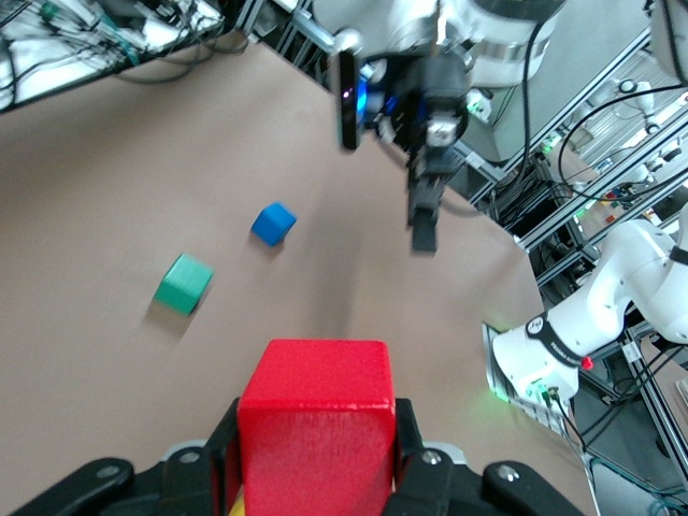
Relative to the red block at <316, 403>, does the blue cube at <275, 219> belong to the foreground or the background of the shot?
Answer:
The background
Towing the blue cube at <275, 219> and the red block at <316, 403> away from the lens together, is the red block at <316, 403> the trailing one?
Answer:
Yes
